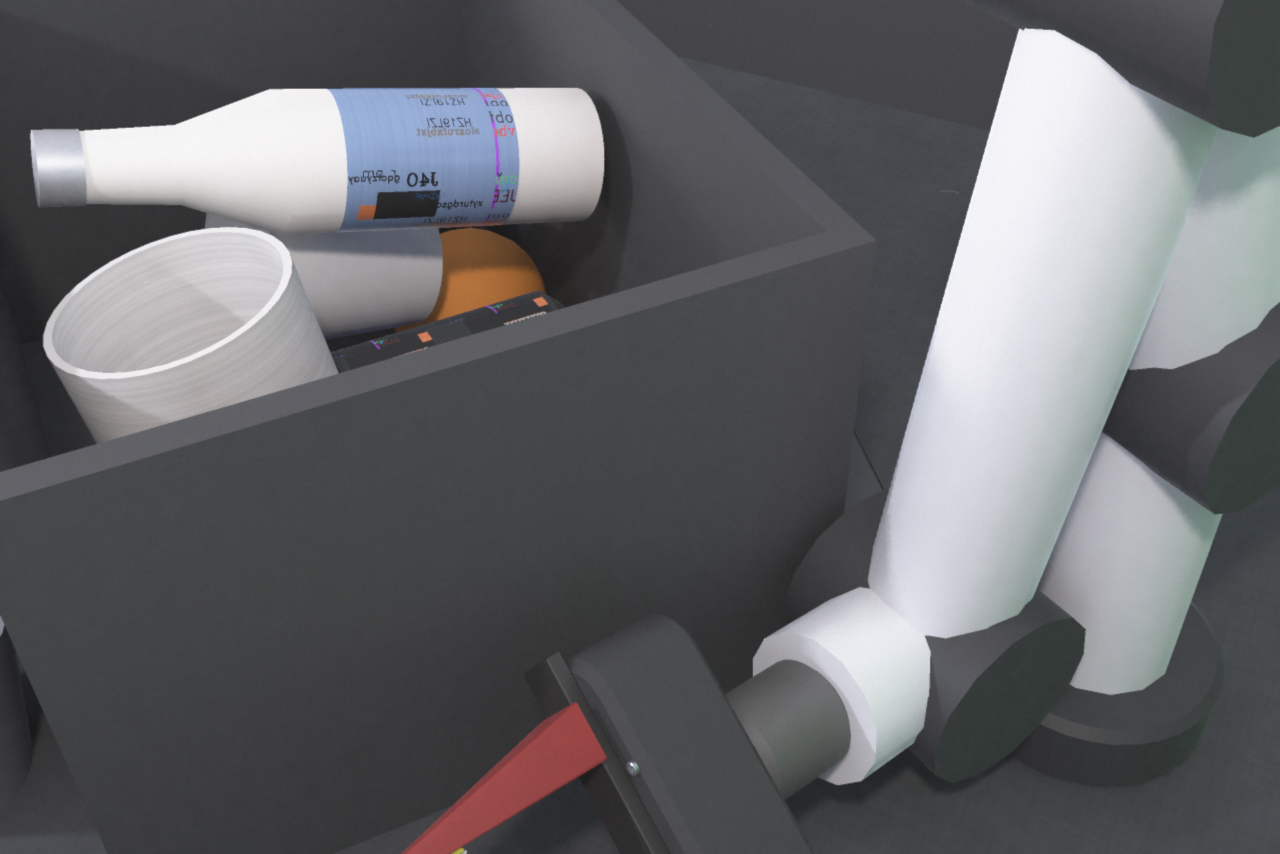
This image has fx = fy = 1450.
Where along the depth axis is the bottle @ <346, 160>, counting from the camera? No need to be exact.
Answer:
59 cm
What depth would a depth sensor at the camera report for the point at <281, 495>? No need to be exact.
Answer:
45 cm
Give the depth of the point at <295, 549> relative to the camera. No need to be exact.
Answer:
46 cm
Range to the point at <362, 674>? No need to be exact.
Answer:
51 cm
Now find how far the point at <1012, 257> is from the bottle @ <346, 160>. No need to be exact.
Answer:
29 cm
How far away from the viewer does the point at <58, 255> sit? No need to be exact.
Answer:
79 cm
